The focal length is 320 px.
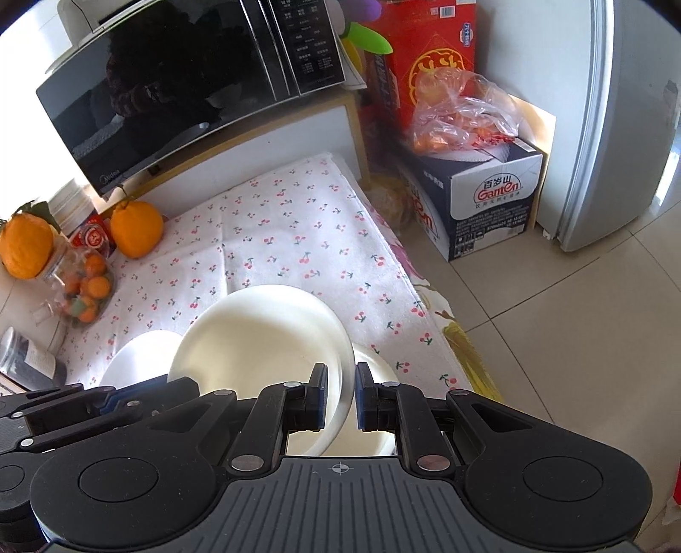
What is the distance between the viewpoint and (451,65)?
1.724ft

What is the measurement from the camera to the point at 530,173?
56.4 cm

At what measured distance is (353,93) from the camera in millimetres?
485

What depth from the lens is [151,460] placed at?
50mm

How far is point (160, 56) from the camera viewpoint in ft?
0.96

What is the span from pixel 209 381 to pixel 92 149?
44.9 centimetres

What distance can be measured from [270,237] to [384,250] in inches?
6.28

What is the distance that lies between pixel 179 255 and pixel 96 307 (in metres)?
0.17

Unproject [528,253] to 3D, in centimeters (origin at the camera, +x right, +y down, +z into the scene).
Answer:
(45.6, -9.9, 67.7)

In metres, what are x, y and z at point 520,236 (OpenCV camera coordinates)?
(0.455, -0.146, 0.711)

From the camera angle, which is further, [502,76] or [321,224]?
[502,76]

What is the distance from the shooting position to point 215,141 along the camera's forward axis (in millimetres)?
478

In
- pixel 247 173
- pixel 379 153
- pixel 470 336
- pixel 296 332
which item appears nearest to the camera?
pixel 296 332

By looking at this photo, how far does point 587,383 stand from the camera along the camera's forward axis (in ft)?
1.57

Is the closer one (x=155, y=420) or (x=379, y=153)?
(x=155, y=420)

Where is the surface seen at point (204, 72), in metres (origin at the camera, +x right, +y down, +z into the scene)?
(-0.196, -0.316, 0.340)

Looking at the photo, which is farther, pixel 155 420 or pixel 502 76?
pixel 502 76

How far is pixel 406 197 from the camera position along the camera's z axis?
2.480ft

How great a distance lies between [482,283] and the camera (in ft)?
2.17

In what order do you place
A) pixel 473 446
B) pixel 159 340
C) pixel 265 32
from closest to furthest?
pixel 473 446 → pixel 159 340 → pixel 265 32

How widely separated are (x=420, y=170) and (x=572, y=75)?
1.292 feet

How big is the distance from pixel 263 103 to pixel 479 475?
0.50 m

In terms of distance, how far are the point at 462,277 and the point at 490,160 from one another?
270 millimetres
